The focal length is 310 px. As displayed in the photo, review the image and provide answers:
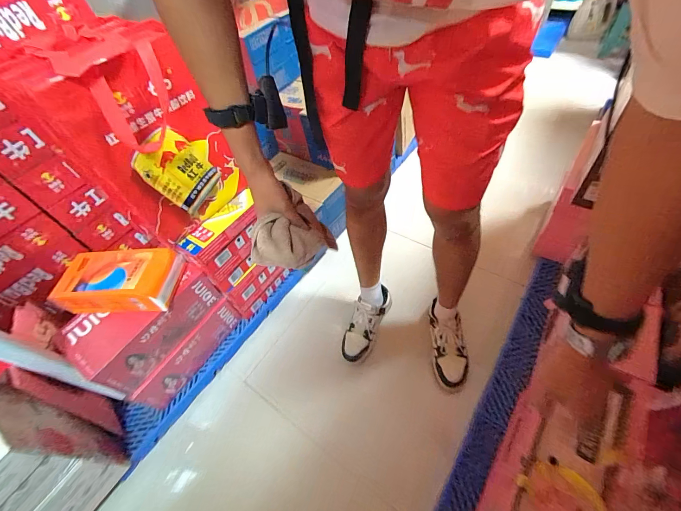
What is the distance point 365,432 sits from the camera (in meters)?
0.986

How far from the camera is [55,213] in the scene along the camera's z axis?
0.903m

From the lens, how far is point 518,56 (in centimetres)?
43.8

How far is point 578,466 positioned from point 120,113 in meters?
1.059

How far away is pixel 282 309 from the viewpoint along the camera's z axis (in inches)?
46.93

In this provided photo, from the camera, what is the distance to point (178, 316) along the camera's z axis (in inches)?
35.44

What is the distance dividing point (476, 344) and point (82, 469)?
138.4 cm

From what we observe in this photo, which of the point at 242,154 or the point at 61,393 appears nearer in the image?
the point at 242,154

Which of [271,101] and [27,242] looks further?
[27,242]

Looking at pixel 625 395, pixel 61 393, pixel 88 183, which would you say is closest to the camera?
pixel 625 395

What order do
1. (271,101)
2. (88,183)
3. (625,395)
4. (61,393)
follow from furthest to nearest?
(88,183)
(61,393)
(625,395)
(271,101)

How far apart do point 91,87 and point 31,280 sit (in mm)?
701

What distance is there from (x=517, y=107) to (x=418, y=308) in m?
0.717

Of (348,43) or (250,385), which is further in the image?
(250,385)

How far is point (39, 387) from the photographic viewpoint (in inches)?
29.68

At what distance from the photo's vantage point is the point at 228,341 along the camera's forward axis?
1.091 m

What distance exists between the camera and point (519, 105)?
0.506m

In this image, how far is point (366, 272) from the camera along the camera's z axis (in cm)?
97.9

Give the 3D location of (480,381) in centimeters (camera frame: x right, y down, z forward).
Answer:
(60.1, 54.1, 133.6)

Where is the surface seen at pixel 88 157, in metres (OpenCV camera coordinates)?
(-0.552, -0.215, 0.682)

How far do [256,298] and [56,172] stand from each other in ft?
2.184

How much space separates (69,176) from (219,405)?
0.829m

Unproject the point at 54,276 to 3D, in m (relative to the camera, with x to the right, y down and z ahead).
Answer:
(-0.889, 0.066, 0.966)
